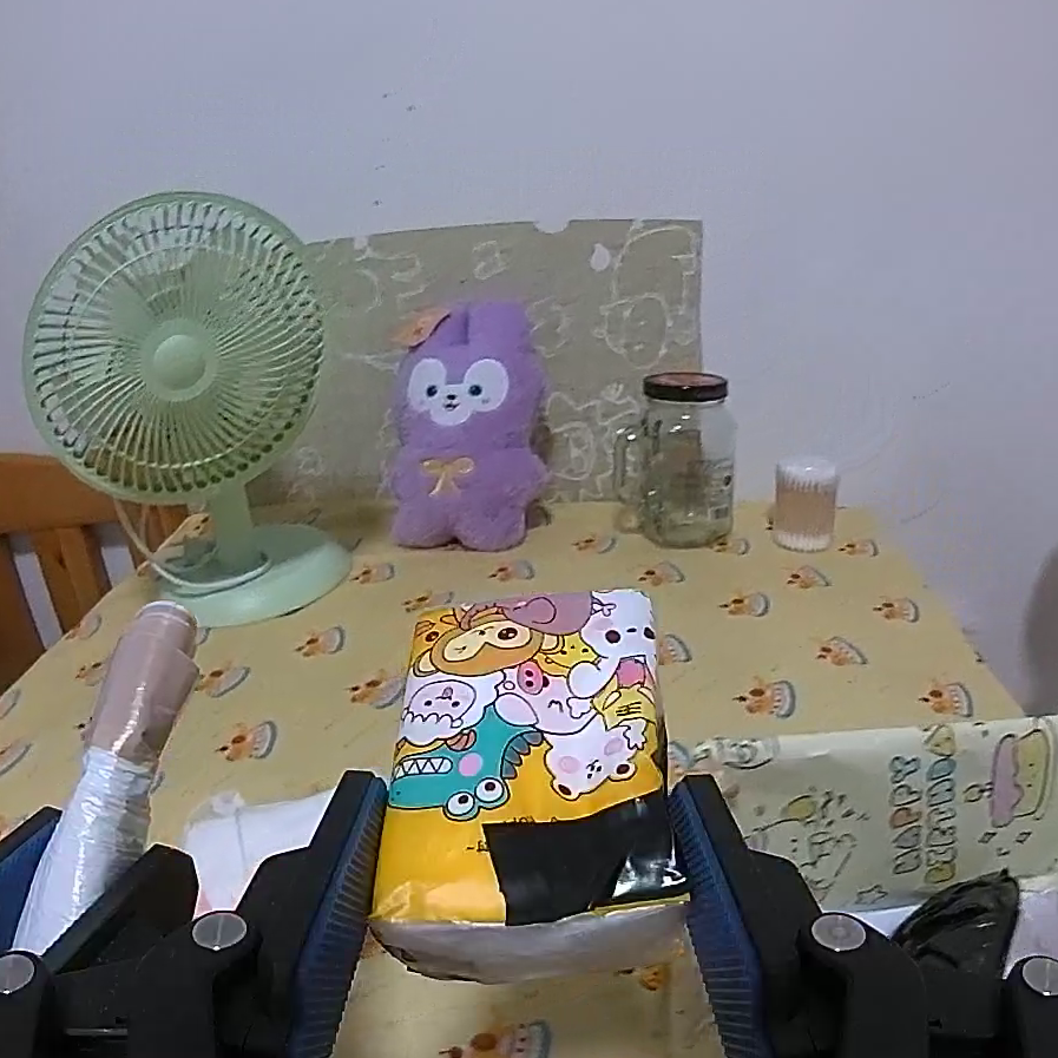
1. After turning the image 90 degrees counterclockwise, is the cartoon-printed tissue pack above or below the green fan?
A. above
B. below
A
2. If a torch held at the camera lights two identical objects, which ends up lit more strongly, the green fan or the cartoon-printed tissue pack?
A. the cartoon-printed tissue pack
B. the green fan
A
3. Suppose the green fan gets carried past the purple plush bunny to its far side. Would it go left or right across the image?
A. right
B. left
A
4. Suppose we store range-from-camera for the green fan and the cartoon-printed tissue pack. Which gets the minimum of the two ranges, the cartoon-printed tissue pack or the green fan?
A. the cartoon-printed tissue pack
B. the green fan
A
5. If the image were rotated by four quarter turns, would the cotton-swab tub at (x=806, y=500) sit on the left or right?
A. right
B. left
A
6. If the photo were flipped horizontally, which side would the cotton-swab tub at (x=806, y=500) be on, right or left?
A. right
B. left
B
